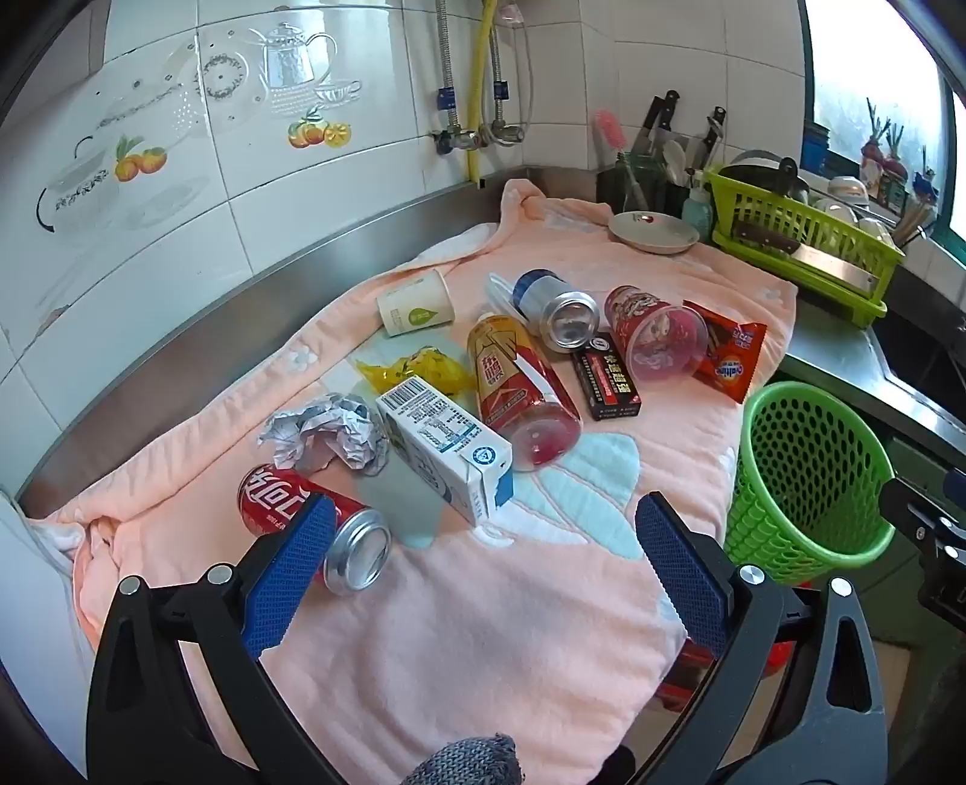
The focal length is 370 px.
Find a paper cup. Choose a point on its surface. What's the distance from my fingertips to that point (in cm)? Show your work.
Where the fingertips would meet: pixel (485, 487), depth ≈ 13.1 cm
Paper cup: pixel (421, 304), depth ≈ 42.2 cm
Forward = object depth - fingertip depth = 42.2 - 13.1 = 29.1 cm
Right of the fingertips ≈ -7.5 cm
Down from the fingertips ≈ -13.5 cm
Straight-line distance = √(forward² + right² + down²) = √(29.1² + (-7.5)² + (-13.5)²) = 32.9 cm
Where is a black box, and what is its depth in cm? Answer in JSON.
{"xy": [608, 388], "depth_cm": 33.0}
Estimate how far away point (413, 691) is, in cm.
17.0
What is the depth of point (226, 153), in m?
0.284
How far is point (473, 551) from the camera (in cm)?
24.7
